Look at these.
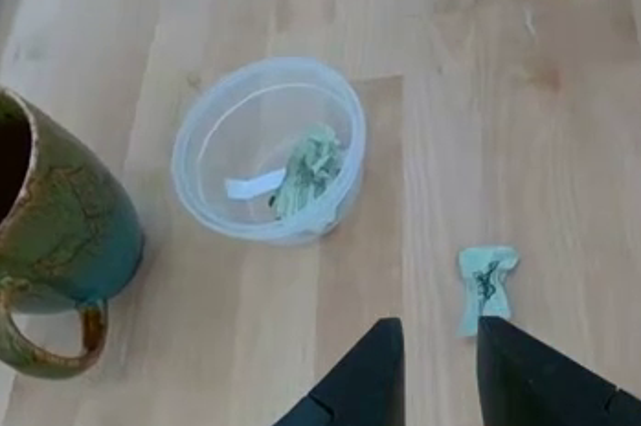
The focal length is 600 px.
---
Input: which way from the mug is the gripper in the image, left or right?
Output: right
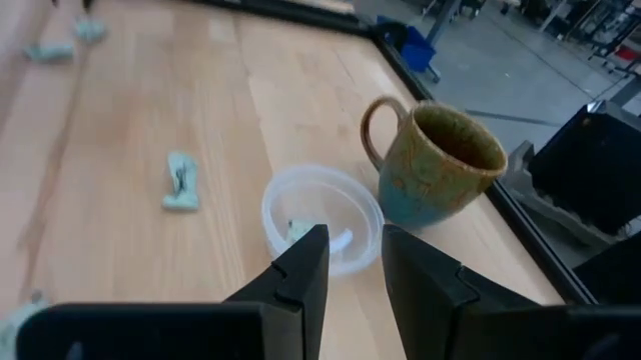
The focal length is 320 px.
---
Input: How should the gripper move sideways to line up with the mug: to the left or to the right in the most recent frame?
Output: right
